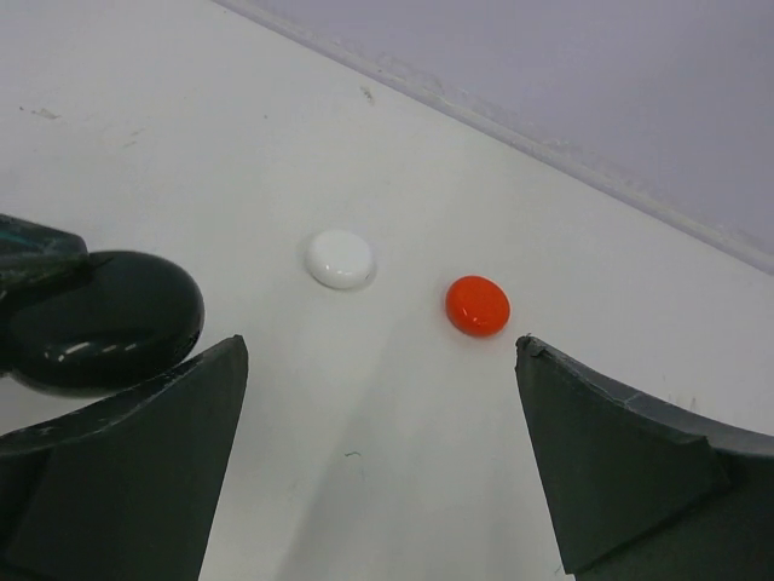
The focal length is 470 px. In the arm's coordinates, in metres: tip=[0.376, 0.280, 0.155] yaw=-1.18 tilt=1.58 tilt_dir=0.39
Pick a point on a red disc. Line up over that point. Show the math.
Red disc: at (477, 304)
Where the gripper would land: (313, 485)
Error right in the image ≈ 0.105 m
Error up in the image ≈ 0.129 m
Image right, in the arm's axes = (cos(yaw), sin(yaw)) = (cos(-1.18), sin(-1.18)) = (0.381, -0.925)
Image up, in the arm's axes = (-sin(yaw), cos(yaw)) = (0.925, 0.381)
Move = error right × image right + error up × image up = 0.105 × (0.381, -0.925) + 0.129 × (0.925, 0.381) = (0.159, -0.048) m
Goal = tip + move = (0.376, 0.280) + (0.159, -0.048) = (0.535, 0.232) m
Distance to move = √(0.159² + (-0.048)²) = 0.166 m
Lined up before moving (within 0.02 m)? 0.166 ≥ 0.02, so no
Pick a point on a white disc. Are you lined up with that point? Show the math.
White disc: at (340, 259)
Where the gripper would land: (313, 485)
Error right in the image ≈ 0.003 m
Error up in the image ≈ 0.148 m
Image right, in the arm's axes = (cos(yaw), sin(yaw)) = (cos(-1.18), sin(-1.18)) = (0.381, -0.925)
Image up, in the arm's axes = (-sin(yaw), cos(yaw)) = (0.925, 0.381)
Move = error right × image right + error up × image up = 0.003 × (0.381, -0.925) + 0.148 × (0.925, 0.381) = (0.138, 0.054) m
Goal = tip + move = (0.376, 0.280) + (0.138, 0.054) = (0.514, 0.334) m
Distance to move = √(0.138² + 0.054²) = 0.148 m
Lined up (within 0.02 m)? 0.148 ≥ 0.02, so no
